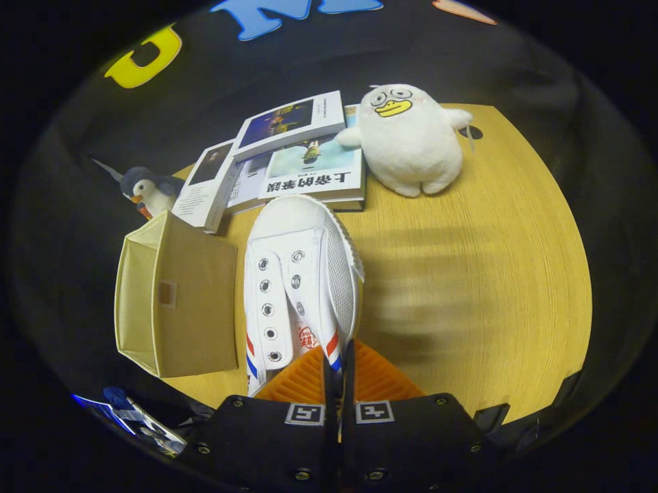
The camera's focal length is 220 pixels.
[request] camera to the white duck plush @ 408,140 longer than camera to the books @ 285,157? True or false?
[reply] False.
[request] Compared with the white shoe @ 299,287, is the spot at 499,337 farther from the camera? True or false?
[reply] True.
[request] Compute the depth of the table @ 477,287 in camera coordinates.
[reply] 26.6 cm.
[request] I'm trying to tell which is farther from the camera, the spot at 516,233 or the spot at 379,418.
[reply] The spot at 516,233.
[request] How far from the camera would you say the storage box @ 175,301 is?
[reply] 25.8 cm.
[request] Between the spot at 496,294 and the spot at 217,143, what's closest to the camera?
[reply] The spot at 496,294.
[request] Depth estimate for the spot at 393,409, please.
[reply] 5.6 cm.
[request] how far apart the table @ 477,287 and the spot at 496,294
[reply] 3.4 cm.
